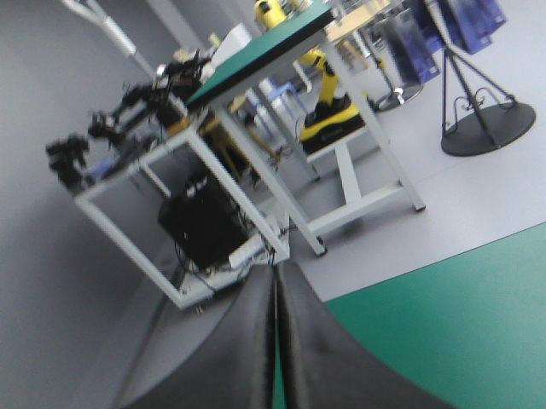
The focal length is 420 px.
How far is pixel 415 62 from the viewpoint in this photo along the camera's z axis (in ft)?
7.122

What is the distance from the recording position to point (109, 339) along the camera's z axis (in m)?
2.320

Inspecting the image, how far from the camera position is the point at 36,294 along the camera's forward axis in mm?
2070

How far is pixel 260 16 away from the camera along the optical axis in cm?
321.6

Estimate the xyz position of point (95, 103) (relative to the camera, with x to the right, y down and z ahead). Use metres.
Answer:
(-1.237, -0.573, 3.028)

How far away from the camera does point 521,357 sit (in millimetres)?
431

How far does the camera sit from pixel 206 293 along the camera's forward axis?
224.9 centimetres

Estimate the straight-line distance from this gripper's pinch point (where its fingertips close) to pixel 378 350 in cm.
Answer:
46.4

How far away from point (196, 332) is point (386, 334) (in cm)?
186.1

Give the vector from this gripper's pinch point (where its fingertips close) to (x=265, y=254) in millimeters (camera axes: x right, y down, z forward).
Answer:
(-21, 336, 2063)

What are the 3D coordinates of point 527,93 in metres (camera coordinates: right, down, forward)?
(1.365, -0.480, 2.257)

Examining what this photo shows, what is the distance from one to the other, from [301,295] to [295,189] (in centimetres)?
290.4

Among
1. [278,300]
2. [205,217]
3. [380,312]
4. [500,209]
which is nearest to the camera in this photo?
[278,300]

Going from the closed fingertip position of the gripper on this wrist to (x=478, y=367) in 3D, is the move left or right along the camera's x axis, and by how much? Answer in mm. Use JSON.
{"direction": "right", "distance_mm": 216}

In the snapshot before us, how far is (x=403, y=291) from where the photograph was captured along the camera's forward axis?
0.587 metres

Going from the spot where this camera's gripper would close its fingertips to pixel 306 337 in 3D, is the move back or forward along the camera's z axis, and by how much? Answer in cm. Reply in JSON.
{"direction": "back", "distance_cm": 4.1}

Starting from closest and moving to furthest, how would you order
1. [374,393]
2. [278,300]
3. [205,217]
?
[374,393]
[278,300]
[205,217]

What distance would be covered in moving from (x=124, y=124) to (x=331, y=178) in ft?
4.603

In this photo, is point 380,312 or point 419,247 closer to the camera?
point 380,312

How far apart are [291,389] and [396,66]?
2444mm

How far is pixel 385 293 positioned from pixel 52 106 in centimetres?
263.7

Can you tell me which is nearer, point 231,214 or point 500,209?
point 500,209

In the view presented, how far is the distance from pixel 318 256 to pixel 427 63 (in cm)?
113.9

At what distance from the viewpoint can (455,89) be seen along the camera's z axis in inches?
107.41

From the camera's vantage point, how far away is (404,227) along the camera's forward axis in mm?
1892

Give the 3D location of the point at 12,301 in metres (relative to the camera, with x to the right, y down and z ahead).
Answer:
(-1.181, 0.542, 1.959)

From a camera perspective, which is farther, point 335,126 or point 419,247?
point 335,126
